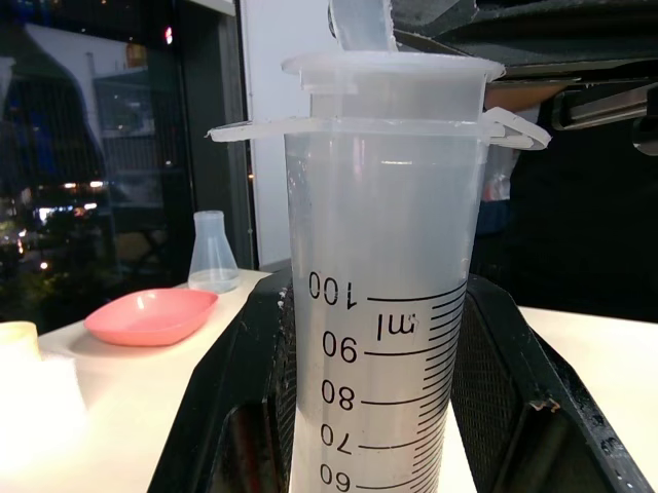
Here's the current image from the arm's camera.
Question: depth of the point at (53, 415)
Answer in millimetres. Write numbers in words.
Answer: three hundred sixty-four millimetres

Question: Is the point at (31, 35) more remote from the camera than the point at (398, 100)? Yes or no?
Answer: yes

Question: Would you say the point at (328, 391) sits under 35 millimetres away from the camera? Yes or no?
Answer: no

